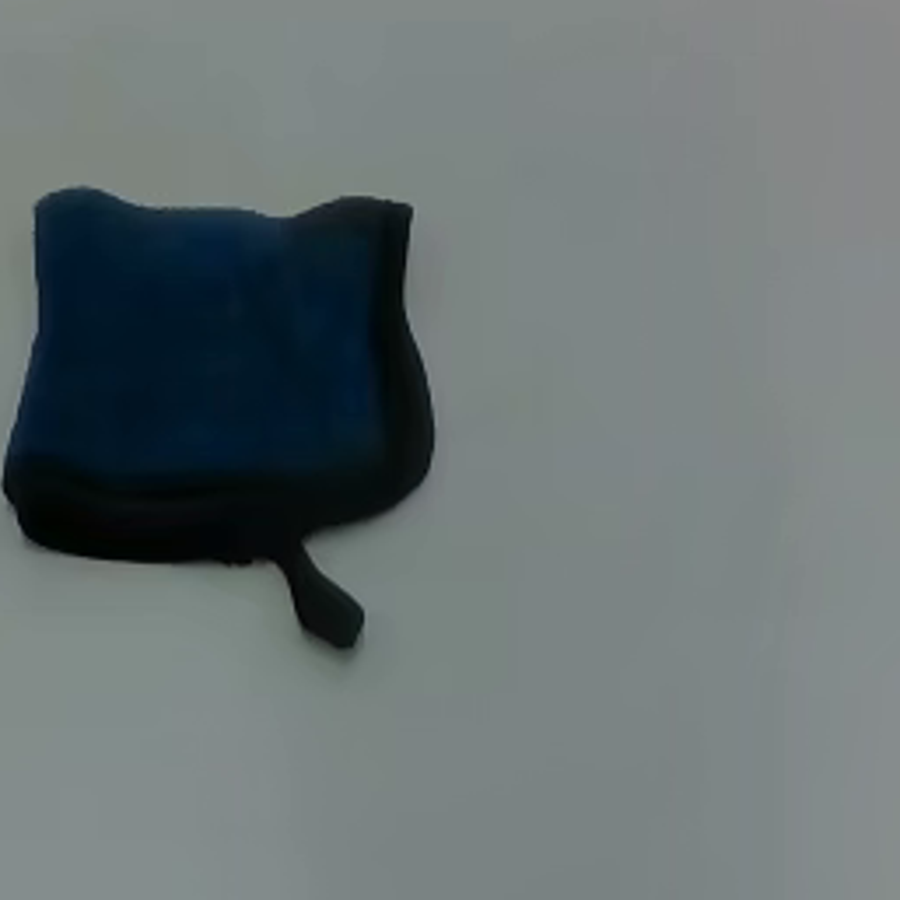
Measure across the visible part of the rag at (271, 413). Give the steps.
True size ≈ 11.3 cm
Endpoints: (24, 381), (431, 434)
Apparent size = √((431 − 24)² + (434 − 381)²) = 410 px
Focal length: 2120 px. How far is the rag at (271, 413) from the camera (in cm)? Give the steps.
Distance from the camera = focal length × true size / apparent size = 2120 × 11.3 / 410 = 58.4 cm
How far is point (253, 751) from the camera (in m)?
0.54
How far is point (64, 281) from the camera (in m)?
0.61
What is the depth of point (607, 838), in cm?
52.0
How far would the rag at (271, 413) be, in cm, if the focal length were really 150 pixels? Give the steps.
Distance from the camera = focal length × true size / apparent size = 150 × 11.3 / 410 = 4.1 cm
